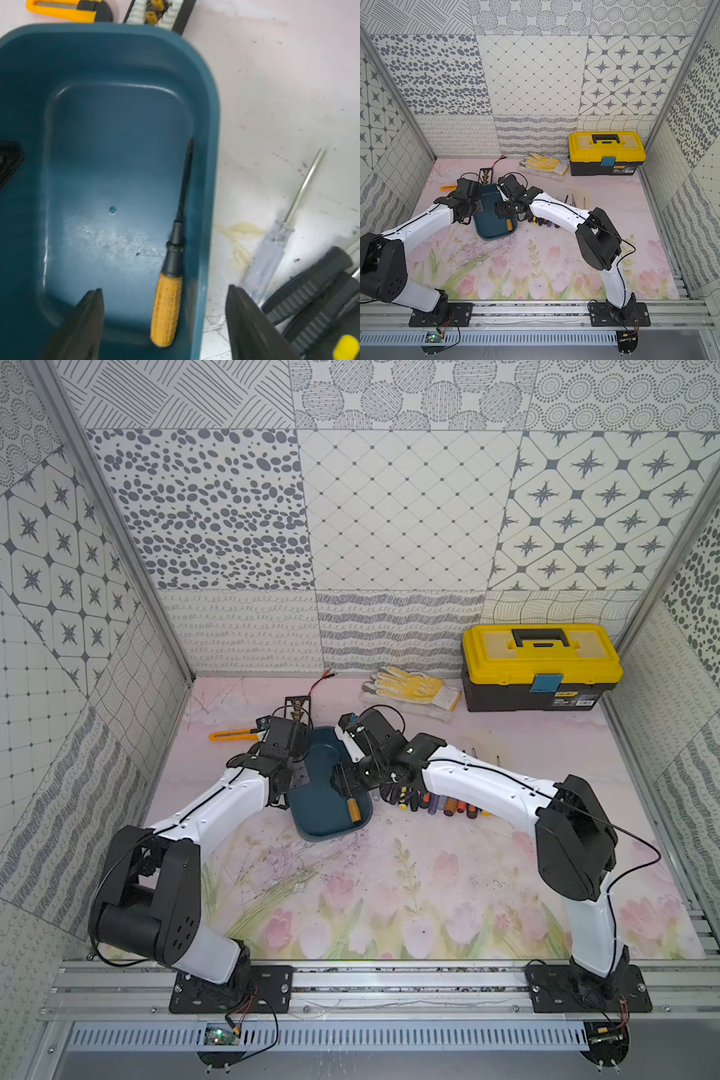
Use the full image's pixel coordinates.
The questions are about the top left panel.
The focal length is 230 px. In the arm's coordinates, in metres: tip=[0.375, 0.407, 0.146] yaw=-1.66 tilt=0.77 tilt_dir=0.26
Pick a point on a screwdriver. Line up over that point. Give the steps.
Screwdriver: at (168, 307)
Going straight down, the gripper lands at: (205, 265)
Gap right in the image ≈ -0.023 m
Gap up in the image ≈ -0.024 m
Image right, in the arm's axes = (cos(yaw), sin(yaw)) = (cos(-1.66), sin(-1.66)) = (-0.089, -0.996)
Image up, in the arm's axes = (-sin(yaw), cos(yaw)) = (0.996, -0.089)
Move = gap right × image right + gap up × image up = -0.023 × (-0.089, -0.996) + (-0.024) × (0.996, -0.089) = (-0.022, 0.025) m
Goal = tip + move = (0.375, 0.407) + (-0.022, 0.025) = (0.353, 0.432) m
Distance to move = √((-0.022)² + 0.025²) = 0.033 m
Lined up before moving (within 0.02 m)? 0.033 ≥ 0.02, so no
